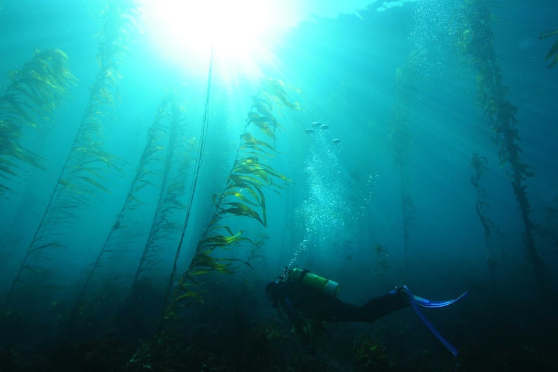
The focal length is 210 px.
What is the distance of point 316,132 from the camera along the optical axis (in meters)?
24.0

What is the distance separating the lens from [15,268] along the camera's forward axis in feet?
45.4

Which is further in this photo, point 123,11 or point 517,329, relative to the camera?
point 123,11

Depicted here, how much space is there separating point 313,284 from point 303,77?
87.9ft

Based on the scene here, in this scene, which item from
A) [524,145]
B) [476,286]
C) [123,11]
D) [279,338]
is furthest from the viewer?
[524,145]

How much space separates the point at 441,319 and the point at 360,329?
3.09 meters

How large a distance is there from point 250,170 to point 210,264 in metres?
1.75

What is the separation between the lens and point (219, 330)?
6.22 metres

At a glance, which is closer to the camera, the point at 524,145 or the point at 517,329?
the point at 517,329

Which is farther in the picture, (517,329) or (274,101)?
(517,329)

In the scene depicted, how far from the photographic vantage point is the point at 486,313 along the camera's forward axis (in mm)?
7605

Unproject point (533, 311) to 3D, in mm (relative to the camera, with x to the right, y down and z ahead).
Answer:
(8964, 4420, 7516)

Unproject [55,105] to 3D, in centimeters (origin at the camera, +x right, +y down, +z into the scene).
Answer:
(-755, -271, 721)

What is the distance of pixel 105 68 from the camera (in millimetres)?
7621

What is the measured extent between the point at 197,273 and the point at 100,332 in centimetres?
476

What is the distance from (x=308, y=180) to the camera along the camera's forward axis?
78.6 feet

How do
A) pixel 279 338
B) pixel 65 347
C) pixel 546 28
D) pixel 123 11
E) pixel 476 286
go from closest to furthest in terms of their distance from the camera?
pixel 65 347, pixel 279 338, pixel 123 11, pixel 476 286, pixel 546 28

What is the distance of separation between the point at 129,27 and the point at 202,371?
11201mm

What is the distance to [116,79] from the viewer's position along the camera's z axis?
26.1 feet

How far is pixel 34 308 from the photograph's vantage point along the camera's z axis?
7941 millimetres

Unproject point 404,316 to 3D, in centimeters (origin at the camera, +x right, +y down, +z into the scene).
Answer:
(501, 523, 854)

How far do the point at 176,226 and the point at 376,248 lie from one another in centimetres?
923

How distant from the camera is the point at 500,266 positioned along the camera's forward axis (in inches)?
667
